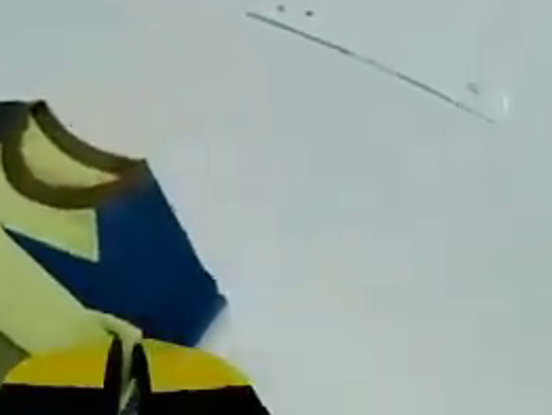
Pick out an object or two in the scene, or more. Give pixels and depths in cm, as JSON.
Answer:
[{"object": "counter", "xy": [411, 208], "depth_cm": 33.0}, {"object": "garment", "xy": [66, 231], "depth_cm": 27.7}]

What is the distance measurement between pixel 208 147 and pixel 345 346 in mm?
182

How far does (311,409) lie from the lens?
9.50 inches

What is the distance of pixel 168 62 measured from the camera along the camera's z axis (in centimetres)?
40.3

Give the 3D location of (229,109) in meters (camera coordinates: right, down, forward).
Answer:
(-0.038, -0.083, 0.371)

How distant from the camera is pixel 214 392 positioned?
8.7cm

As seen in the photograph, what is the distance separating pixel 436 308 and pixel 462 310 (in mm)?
21

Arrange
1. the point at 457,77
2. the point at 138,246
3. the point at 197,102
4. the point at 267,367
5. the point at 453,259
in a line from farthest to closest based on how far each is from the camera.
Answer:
the point at 457,77
the point at 197,102
the point at 453,259
the point at 138,246
the point at 267,367

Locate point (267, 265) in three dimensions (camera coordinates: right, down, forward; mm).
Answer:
(-5, 38, 292)

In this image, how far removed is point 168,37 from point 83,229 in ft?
0.799

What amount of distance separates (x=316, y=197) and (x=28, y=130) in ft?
0.784

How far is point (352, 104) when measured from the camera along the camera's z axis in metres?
0.390

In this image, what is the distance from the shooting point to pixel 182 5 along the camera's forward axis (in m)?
0.466

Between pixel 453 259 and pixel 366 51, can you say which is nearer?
pixel 453 259

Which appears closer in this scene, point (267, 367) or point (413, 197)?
point (267, 367)

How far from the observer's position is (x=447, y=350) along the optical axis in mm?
269

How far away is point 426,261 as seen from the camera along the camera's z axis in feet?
1.001

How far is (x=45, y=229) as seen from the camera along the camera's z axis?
0.904 feet
